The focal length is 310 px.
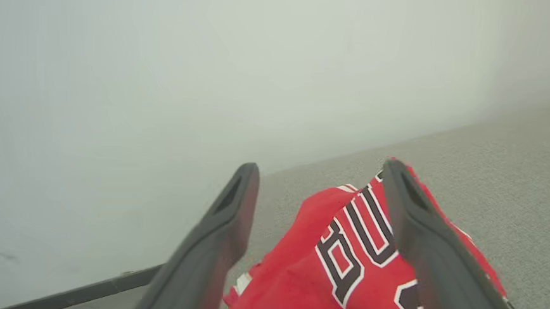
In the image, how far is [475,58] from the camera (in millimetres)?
699

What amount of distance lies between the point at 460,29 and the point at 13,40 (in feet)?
2.751

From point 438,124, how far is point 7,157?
92.9 centimetres

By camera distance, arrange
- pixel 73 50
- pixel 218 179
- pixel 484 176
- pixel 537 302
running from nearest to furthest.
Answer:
1. pixel 537 302
2. pixel 484 176
3. pixel 73 50
4. pixel 218 179

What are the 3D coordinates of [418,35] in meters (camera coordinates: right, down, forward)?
(0.304, -0.253, 0.659)

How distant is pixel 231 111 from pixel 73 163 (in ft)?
1.074

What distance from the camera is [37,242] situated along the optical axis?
2.332 ft

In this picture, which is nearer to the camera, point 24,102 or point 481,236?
point 481,236

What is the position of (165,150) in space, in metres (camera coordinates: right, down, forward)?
(-0.227, -0.008, 0.682)

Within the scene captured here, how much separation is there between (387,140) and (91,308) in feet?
2.852

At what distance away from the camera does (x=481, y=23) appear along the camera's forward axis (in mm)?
665

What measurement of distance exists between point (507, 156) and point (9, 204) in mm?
914

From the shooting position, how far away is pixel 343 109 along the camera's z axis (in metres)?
0.709

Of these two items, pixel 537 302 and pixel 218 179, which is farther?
pixel 218 179

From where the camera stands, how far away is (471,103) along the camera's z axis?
29.64 inches

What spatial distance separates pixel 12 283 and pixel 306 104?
793mm

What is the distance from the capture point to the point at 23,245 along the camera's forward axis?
0.706m

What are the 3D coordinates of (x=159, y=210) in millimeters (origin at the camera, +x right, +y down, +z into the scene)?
(-264, 130, 739)

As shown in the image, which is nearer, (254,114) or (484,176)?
(484,176)

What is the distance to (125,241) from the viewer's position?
756mm

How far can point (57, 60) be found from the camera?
22.76 inches

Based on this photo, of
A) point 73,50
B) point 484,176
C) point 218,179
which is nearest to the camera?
point 484,176

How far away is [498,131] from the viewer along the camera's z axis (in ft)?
1.652
